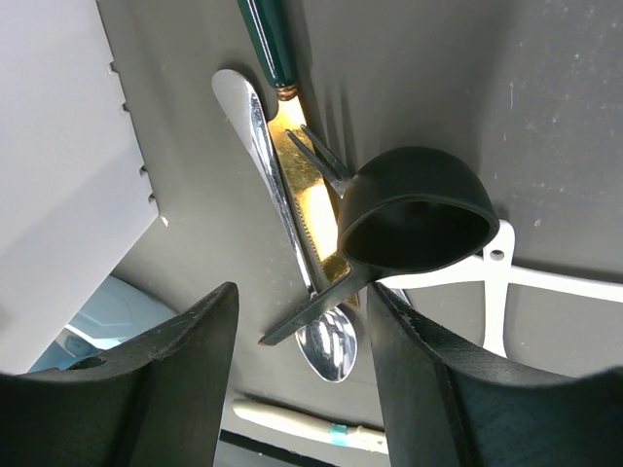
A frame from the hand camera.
[request] Please report the distance between the lens and point 482,269.
[reply] 14.5 cm or so.
[request] Please report the distance between the lens and point 272,438.
[reply] 38.0 cm or so.
[request] Please report the distance between the lens and point 155,122.
[reply] 15.6 cm or so.
[request] Please report the distance between the lens and point 236,272.
[reply] 20.9 cm or so.
